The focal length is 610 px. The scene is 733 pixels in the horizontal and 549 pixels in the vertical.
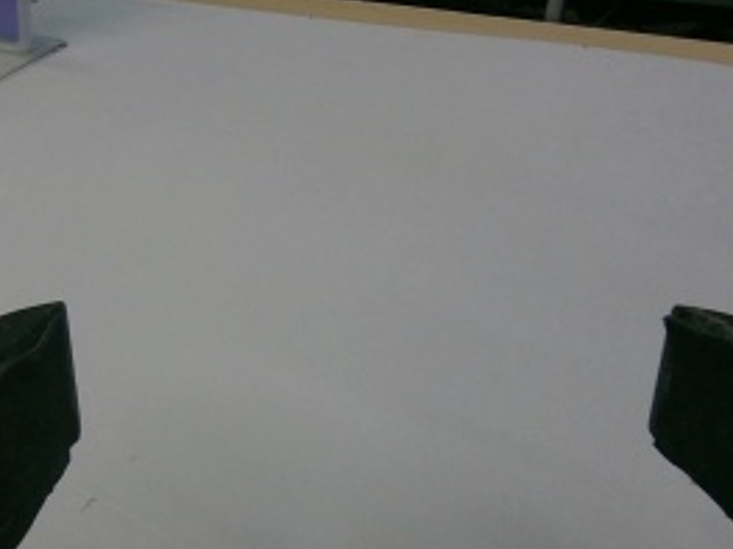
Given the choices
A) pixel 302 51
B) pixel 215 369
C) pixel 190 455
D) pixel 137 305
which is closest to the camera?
pixel 190 455

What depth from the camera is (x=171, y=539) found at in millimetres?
174

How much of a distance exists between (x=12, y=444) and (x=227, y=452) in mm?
135

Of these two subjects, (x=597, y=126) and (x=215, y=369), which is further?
(x=597, y=126)

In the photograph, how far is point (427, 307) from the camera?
24.3 centimetres

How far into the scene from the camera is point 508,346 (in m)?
0.229

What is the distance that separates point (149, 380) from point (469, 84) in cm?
26.4

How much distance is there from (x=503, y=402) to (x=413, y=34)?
310 mm

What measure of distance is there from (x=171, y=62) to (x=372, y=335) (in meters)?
0.288

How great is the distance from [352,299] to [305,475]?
0.079m

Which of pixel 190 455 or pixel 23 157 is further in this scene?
pixel 23 157

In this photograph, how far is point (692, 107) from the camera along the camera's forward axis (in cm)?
35.0

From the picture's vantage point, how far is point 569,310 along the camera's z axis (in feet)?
0.793

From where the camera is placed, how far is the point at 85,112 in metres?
0.366

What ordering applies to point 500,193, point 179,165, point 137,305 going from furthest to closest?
point 179,165, point 500,193, point 137,305

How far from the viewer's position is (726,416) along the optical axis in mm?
84

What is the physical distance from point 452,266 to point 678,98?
0.193 m

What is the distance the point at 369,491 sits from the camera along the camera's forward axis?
0.186 m

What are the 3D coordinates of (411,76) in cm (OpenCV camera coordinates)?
(2.7, -12.4, 38.8)

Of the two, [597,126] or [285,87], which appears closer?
[597,126]

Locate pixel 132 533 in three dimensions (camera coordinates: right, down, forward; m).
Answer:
(-0.071, 0.078, 0.174)

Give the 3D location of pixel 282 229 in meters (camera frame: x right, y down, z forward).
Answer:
(-0.039, -0.021, 0.280)

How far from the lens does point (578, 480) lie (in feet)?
0.622
